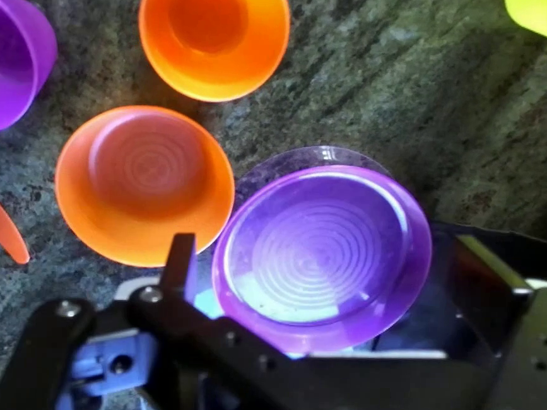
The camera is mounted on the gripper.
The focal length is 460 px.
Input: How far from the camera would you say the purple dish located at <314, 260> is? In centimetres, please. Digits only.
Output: 40.9
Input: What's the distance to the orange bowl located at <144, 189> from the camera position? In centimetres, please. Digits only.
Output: 35.4
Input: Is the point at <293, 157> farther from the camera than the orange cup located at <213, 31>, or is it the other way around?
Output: point at <293, 157>
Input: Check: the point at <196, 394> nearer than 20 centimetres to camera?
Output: yes
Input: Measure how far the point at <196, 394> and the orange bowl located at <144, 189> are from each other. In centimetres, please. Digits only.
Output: 27.6
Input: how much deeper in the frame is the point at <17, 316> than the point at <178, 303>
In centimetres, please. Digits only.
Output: 27.7
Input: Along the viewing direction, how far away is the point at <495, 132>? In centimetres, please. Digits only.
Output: 38.6
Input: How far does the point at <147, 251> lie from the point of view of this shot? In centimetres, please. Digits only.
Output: 33.9
